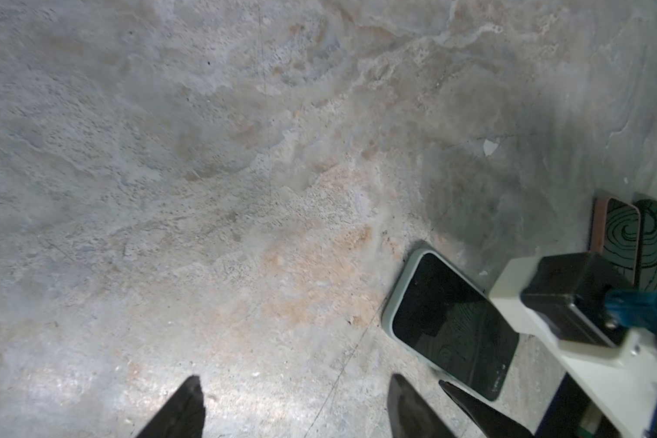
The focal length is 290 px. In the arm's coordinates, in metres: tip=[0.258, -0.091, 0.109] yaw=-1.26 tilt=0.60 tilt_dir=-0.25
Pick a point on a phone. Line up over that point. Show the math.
Phone: pixel (442, 317)
Spot straight below the gripper: (235, 309)
Error right in the image ≈ 0.171 m
Error up in the image ≈ -0.019 m
Image right, in the arm's axes = (cos(yaw), sin(yaw)) = (cos(-1.26), sin(-1.26)) = (0.306, -0.952)
Image up, in the arm's axes = (-sin(yaw), cos(yaw)) = (0.952, 0.306)
Move = error right * image right + error up * image up = 0.171 * (0.306, -0.952) + (-0.019) * (0.952, 0.306) = (0.034, -0.169) m
New position = tip + move = (0.258, -0.091) + (0.034, -0.169) = (0.292, -0.260) m
Length of the move = sqrt(0.034^2 + (-0.169)^2) = 0.172 m
Lined up before moving (within 0.02 m)? 0.172 >= 0.02, so no
